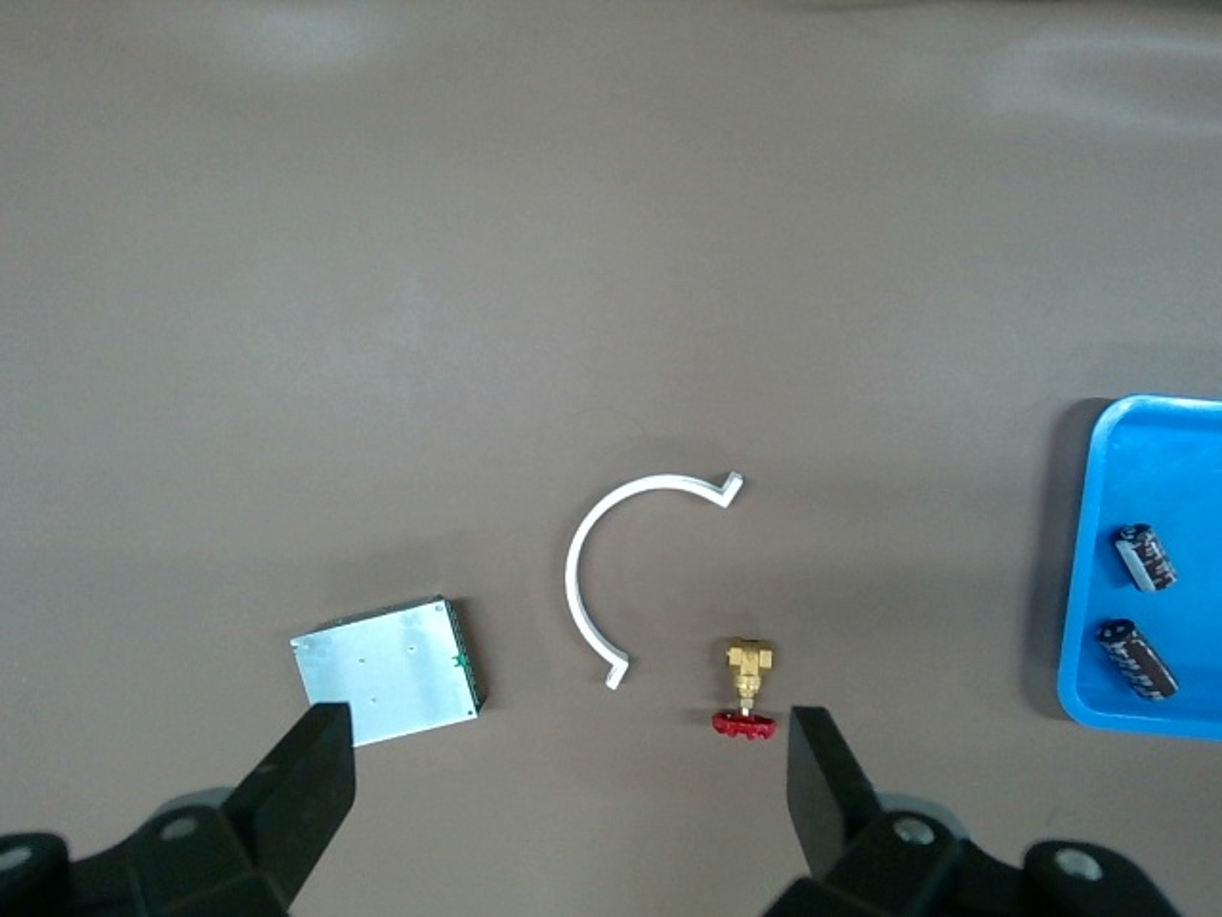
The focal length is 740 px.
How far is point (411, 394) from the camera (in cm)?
60.4
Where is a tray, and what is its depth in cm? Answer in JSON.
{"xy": [1156, 447], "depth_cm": 58.3}
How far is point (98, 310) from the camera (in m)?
0.606
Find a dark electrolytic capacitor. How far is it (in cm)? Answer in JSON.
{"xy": [1121, 640], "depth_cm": 56.7}
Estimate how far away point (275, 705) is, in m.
0.626
